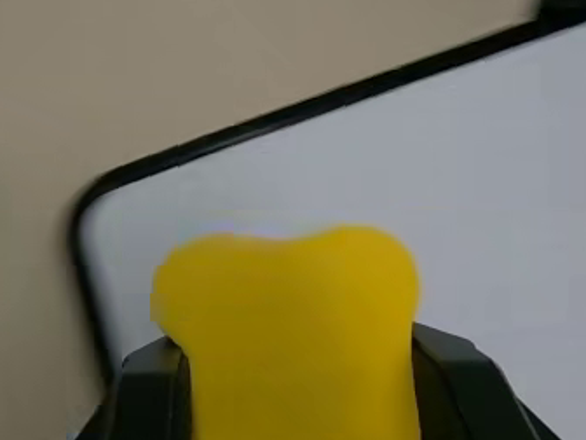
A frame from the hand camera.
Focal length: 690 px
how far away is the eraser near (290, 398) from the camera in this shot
roughly 0.086m

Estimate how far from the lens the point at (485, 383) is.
roughly 0.080m

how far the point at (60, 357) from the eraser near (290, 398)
roughly 0.053m

